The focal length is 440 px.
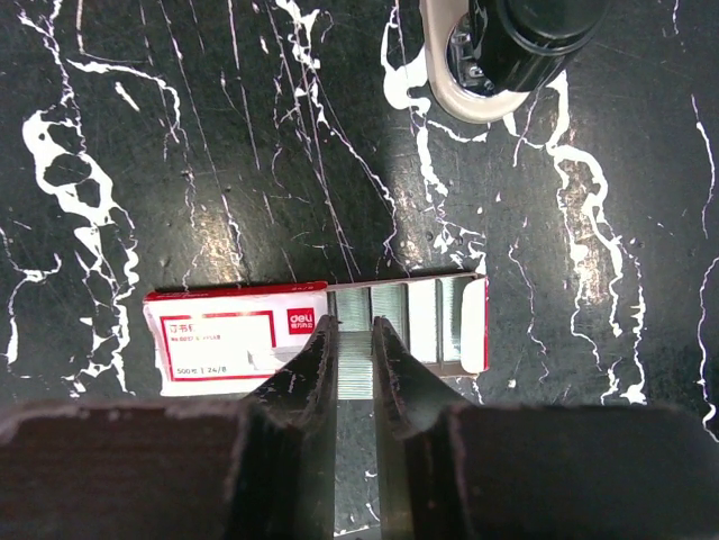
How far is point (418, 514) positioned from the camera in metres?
0.056

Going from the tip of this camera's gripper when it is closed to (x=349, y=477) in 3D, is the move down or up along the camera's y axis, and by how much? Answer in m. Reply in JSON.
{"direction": "down", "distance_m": 0.070}

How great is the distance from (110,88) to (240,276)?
0.263 feet

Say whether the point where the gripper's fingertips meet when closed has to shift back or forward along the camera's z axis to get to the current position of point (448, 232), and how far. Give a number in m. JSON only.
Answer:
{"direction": "forward", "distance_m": 0.019}

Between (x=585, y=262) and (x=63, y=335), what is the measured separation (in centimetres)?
21.0

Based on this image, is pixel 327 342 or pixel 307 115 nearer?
pixel 327 342

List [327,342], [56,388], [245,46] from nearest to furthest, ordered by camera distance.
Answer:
[327,342], [245,46], [56,388]

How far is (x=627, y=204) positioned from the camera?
0.550 feet

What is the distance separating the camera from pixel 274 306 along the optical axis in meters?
0.162

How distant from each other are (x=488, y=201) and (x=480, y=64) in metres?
0.057

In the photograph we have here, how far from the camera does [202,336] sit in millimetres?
164

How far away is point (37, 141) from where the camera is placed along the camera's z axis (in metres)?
0.157

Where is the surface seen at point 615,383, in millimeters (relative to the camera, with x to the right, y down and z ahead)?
(107, 46, 185)

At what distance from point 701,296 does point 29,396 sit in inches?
10.98

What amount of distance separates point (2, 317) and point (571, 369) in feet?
0.757

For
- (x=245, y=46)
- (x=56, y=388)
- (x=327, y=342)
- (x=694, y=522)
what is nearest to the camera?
(x=694, y=522)

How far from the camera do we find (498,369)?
0.182 meters

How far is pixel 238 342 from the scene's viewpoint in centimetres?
16.5

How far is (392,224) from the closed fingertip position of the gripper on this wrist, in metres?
0.044

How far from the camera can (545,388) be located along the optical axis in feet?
0.607

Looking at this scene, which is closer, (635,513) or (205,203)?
(635,513)

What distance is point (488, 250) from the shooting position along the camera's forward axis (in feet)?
0.559

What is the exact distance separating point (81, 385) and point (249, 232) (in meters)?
0.096

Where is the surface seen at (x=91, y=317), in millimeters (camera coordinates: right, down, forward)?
(-108, 17, 173)

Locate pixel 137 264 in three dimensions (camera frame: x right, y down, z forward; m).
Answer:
(-0.087, -0.004, 0.168)

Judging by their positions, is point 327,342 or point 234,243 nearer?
point 327,342

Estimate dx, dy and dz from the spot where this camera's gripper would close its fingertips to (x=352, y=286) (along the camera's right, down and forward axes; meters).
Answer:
(-0.003, -0.015, 0.017)
